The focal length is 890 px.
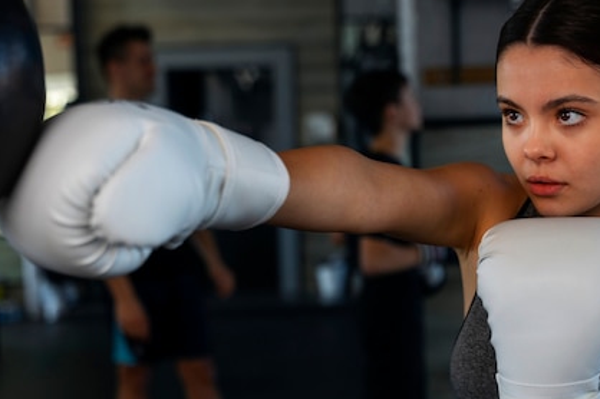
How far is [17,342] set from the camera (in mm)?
5925

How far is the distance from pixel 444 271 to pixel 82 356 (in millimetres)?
3155

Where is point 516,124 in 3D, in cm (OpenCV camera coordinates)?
(24, -8, 101)

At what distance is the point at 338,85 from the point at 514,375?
636cm

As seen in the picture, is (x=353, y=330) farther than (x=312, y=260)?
No

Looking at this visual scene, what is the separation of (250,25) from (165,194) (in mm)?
6515

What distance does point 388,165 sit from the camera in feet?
3.70

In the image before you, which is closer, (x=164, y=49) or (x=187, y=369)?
(x=187, y=369)

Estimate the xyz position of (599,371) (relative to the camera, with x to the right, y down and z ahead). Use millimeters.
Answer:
(303, 174, 894)

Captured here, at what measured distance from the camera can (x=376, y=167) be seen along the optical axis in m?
1.12

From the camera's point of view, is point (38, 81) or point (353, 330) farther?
point (353, 330)

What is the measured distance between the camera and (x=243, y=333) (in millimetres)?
6017

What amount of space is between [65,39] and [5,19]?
6.54m

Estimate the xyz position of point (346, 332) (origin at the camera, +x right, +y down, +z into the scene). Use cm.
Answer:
(31, 90, 599)

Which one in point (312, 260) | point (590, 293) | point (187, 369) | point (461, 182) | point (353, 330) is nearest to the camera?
point (590, 293)

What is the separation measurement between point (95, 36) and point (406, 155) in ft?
15.6

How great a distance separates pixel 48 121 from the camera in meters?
0.89

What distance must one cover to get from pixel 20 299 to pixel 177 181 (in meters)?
6.62

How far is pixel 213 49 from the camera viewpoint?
23.5 ft

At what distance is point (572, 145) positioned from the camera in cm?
95

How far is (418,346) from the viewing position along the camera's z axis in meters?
2.64

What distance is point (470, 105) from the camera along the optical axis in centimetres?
314

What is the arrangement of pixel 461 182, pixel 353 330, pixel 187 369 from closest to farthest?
pixel 461 182 < pixel 187 369 < pixel 353 330
